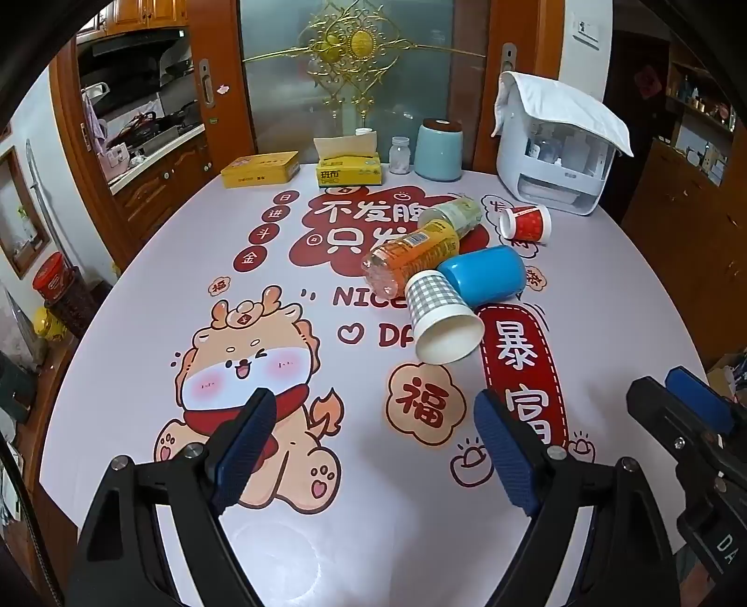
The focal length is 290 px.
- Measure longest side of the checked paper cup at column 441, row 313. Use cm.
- I make the checked paper cup at column 441, row 313 about 10.0 cm.
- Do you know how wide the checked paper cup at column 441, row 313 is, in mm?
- Just about 60 mm.
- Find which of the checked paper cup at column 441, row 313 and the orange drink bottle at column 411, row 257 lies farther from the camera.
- The orange drink bottle is the more distant one.
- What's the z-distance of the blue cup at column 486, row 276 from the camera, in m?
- The blue cup at column 486, row 276 sits about 0.313 m away.
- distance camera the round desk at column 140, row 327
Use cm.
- Maybe 32.7 cm.
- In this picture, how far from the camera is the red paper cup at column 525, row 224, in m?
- The red paper cup at column 525, row 224 sits about 0.408 m away.
